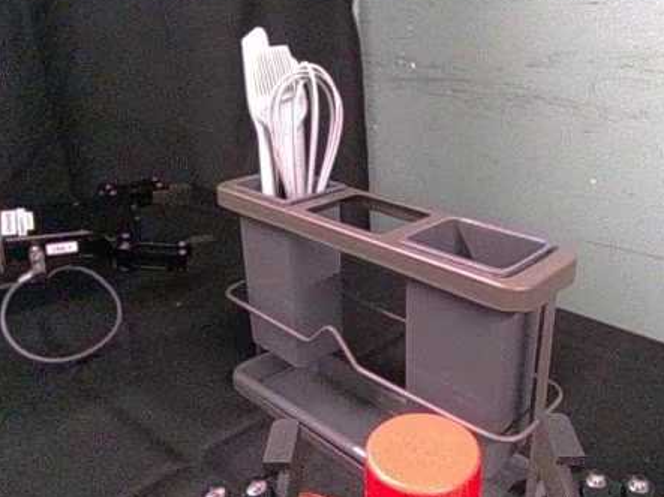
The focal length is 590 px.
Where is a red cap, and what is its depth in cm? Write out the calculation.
Position in the image: (421, 488)
Edge pixels: (364, 485), (481, 485)
Apparent span = 481 - 364 = 117 px
Real span ≈ 2.8 cm
Depth = focal length · real span / apparent span = 590 · 2.8 / 117 = 14.1 cm
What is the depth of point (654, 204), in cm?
76.9
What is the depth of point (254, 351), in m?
0.502
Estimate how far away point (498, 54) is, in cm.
85.8
